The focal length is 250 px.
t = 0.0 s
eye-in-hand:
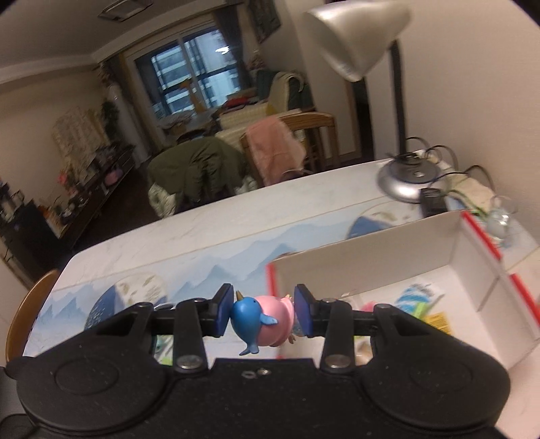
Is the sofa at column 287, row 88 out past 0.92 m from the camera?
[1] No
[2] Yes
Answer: 2
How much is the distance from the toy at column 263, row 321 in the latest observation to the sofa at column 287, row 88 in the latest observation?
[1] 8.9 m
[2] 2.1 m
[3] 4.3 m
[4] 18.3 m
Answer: 2
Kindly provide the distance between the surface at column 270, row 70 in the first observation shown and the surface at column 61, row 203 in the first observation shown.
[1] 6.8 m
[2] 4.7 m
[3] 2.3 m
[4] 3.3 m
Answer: 4
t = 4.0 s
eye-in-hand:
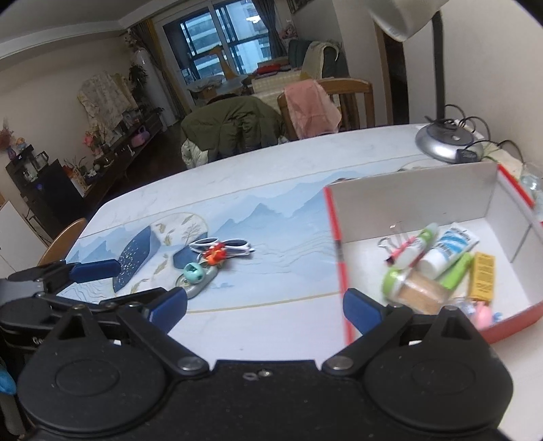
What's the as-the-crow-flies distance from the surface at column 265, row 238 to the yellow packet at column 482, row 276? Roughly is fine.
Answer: 0.3 m.
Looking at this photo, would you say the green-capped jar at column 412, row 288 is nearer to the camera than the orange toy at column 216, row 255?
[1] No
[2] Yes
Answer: 2
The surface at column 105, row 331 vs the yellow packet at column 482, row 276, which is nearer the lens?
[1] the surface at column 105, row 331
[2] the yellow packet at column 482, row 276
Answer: 1
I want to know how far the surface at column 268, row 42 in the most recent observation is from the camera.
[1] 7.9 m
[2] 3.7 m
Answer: 2
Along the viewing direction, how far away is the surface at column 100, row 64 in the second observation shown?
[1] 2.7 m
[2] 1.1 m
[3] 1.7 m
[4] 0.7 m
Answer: 1
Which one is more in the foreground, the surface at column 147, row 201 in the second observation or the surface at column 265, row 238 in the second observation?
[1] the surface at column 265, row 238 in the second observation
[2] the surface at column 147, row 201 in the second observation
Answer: 1
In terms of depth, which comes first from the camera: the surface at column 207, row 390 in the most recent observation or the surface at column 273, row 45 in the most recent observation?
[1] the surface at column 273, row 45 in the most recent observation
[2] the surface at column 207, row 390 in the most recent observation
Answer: 2
